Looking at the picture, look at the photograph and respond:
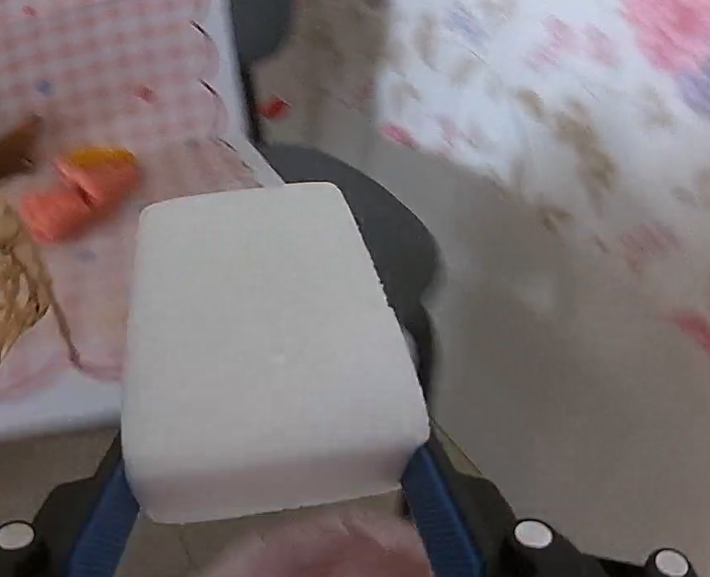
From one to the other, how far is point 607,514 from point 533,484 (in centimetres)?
13.7

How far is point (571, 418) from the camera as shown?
0.59 metres

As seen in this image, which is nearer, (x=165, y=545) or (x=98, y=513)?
(x=98, y=513)

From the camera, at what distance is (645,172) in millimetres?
435

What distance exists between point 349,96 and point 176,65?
363mm

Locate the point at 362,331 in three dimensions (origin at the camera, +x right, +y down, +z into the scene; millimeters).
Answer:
(2, 10, 123)

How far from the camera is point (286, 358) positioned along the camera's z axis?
11.6cm

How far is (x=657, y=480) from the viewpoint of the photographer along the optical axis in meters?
0.48

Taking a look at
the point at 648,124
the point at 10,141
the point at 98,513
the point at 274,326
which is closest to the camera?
the point at 98,513

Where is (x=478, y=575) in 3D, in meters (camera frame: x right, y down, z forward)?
(0.022, 0.046, 0.072)

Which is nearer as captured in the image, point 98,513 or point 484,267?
point 98,513

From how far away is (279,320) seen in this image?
0.406 feet

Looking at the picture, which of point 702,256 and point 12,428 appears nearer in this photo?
point 12,428

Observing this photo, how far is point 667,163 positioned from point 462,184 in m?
0.30

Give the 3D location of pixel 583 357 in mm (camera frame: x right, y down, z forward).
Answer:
(273, 77, 558)

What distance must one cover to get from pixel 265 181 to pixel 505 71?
31.7 centimetres

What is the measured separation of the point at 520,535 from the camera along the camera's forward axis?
7.7cm

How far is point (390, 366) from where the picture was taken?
11.6 centimetres

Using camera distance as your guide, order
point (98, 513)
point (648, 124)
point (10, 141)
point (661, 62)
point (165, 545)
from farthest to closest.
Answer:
point (165, 545)
point (10, 141)
point (648, 124)
point (661, 62)
point (98, 513)

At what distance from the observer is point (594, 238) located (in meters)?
0.51

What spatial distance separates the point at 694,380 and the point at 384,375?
47.3 centimetres

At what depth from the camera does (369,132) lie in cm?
80.0

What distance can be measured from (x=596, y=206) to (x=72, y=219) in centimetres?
49.6
